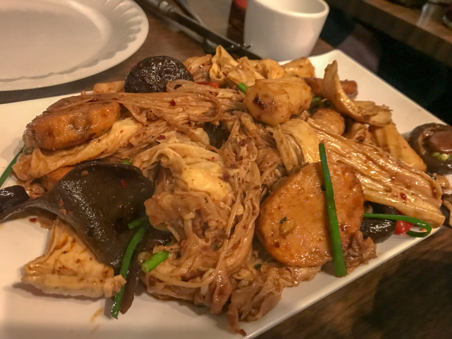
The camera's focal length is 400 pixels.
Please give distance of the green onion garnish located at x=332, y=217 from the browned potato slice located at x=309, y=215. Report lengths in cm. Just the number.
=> 1.1
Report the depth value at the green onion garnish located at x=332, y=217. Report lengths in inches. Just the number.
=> 7.5
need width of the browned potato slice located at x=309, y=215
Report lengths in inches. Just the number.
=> 2.2
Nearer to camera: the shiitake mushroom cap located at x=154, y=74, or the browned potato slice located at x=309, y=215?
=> browned potato slice
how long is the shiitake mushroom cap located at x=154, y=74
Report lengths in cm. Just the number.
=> 3.8
